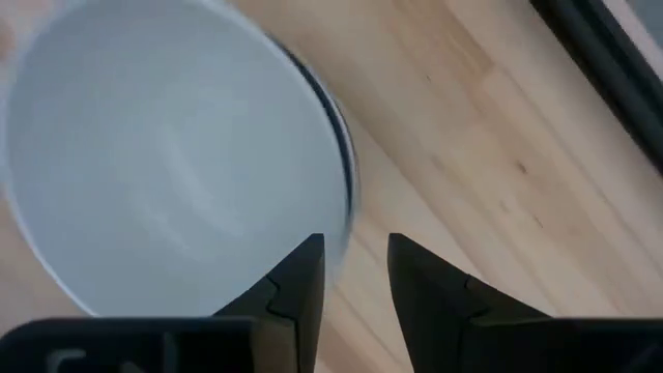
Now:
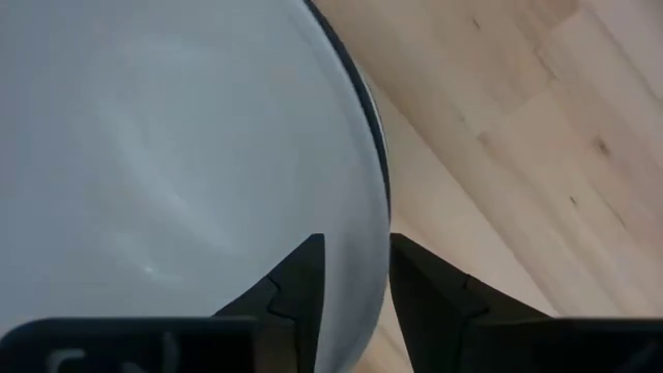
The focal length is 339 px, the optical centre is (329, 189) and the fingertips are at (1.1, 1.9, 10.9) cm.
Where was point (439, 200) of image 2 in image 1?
[403, 206]
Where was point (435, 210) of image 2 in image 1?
[398, 214]
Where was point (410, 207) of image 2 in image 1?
[379, 211]
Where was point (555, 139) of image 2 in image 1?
[487, 160]
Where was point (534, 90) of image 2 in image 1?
[469, 124]
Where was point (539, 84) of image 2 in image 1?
[473, 120]
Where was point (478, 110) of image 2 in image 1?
[431, 137]
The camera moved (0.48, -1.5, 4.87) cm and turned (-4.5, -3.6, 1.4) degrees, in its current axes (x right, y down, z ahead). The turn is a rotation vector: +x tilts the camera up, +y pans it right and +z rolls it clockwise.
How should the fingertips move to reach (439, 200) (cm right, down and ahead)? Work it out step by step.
Same point in image 1: (403, 206)
Lens distortion: small
Corrected for the turn = (403, 206) rotated by (4.5, 3.6, -1.4) degrees = (426, 177)
Parallax in y = 177 - 200 = -23 px
Pixels from centre = 177 - 189 = -12 px
Depth = (focal length · move down - pixels from centre · move ahead) / parallax = (339 · (-1.5) - (-12) · 4.87) / (-23) = (-508.5 - (-58.44)) / (-23) = -450.06 / (-23) = 19.6 cm
Right of the camera = (x - centre x) · depth / focal length = (439 - 329) · 19.6 / 339 = 6.4 cm
Down from the camera = (y - centre y) · depth / focal length = (200 - 189) · 19.6 / 339 = 0.6 cm
From the fingertips = (right, down, depth) - fingertips = (6.4, 0.6, 19.6) - (1.1, 1.9, 10.9) = (5.3, -1.3, 8.7) cm
If I closed now, would that point be between the fingertips? no
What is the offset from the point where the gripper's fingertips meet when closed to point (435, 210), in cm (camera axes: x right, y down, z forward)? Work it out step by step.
Same point in image 1: (398, 214)
Lens distortion: small
Corrected for the turn = (398, 214) rotated by (4.5, 3.6, -1.4) degrees = (421, 186)
Parallax in y = 186 - 210 = -24 px
Pixels from centre = 186 - 189 = -3 px
Depth = (focal length · move down - pixels from centre · move ahead) / parallax = (339 · (-1.5) - (-3) · 4.87) / (-24) = (-508.5 - (-14.61)) / (-24) = -493.89 / (-24) = 20.6 cm
Right of the camera = (x - centre x) · depth / focal length = (435 - 329) · 20.6 / 339 = 6.4 cm
Down from the camera = (y - centre y) · depth / focal length = (210 - 189) · 20.6 / 339 = 1.3 cm
From the fingertips = (right, down, depth) - fingertips = (6.4, 1.3, 20.6) - (1.1, 1.9, 10.9) = (5.3, -0.6, 9.7) cm
If I closed now, would that point be between the fingertips? no
